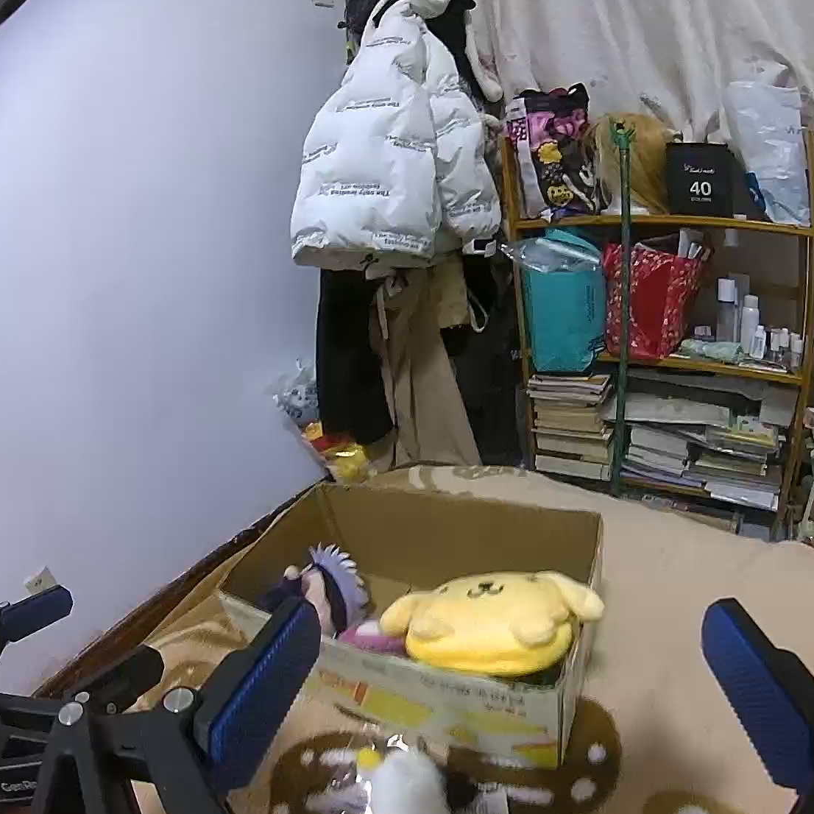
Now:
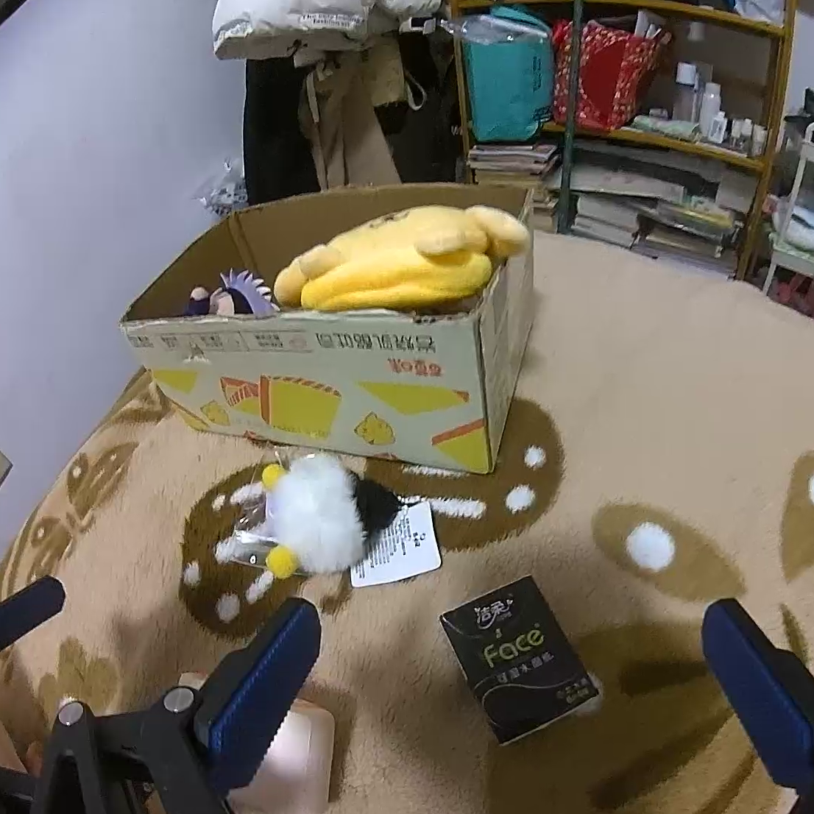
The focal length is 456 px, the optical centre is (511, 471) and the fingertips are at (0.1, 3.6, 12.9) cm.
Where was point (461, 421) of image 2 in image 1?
[539, 740]
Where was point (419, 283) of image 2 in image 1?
[515, 662]
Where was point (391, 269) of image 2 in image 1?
[492, 650]
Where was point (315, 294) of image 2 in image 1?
[424, 653]
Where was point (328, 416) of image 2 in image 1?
[419, 718]
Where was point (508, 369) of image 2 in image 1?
[577, 683]
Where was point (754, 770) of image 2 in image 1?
out of view
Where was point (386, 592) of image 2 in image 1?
out of view
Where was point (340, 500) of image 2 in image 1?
[433, 796]
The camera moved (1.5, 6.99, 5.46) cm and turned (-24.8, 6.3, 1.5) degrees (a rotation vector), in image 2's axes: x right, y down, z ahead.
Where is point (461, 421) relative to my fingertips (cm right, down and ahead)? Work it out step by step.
Same point in image 1: (539, 740)
Lens distortion: too large to triangulate
Estimated depth ≈ 22.1 cm
Right of the camera = (x - centre x) * depth / focal length = (461 - 511) * 22.1 / 456 = -2.4 cm
Down from the camera = (y - centre y) * depth / focal length = (421 - 471) * 22.1 / 456 = -2.4 cm
From the fingertips = (right, down, depth) - fingertips = (-2.4, -2.4, 22.1) - (0.1, 3.6, 12.9) = (-2.5, -6.0, 9.2) cm
Between the fingers? no
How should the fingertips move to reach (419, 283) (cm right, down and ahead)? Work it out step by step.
Same point in image 1: (515, 662)
Lens distortion: too large to triangulate
Estimated depth ≈ 16.4 cm
Right of the camera ≈ -3.6 cm
Down from the camera ≈ -7.3 cm
From the fingertips = (right, down, depth) - fingertips = (-3.6, -7.3, 16.4) - (0.1, 3.6, 12.9) = (-3.7, -10.9, 3.5) cm
Between the fingers? no
